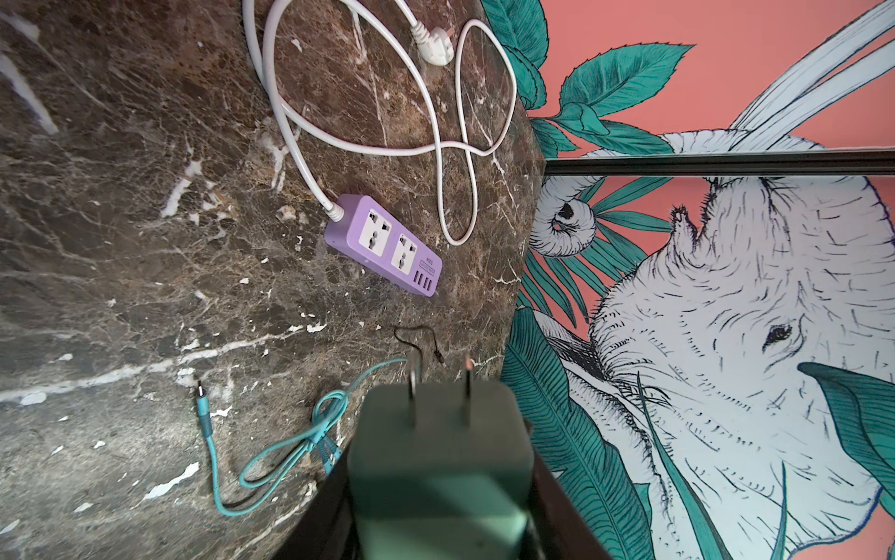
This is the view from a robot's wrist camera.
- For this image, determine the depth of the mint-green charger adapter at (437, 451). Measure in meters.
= 0.07
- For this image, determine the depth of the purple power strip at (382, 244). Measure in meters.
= 0.31
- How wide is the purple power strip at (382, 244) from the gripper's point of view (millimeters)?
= 53
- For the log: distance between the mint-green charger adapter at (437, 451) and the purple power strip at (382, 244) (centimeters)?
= 26
